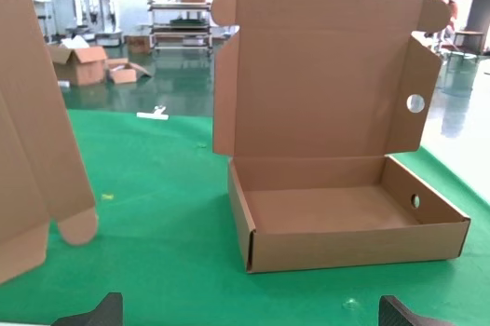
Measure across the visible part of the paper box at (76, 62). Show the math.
Physical size ~ 30.0 cm
Opposite edges: (76, 85), (77, 49)
Apparent size = sqrt((77 - 76)**2 + (85 - 49)**2) = 36 px
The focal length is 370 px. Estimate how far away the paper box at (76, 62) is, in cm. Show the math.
Depth = focal length * physical size / apparent size = 370 * 30.0 / 36 = 308.3 cm
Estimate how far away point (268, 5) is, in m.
0.403
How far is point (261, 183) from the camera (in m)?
0.512
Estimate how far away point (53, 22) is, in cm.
476.2
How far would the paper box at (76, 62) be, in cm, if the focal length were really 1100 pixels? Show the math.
Depth = focal length * physical size / apparent size = 1100 * 30.0 / 36 = 916.7 cm
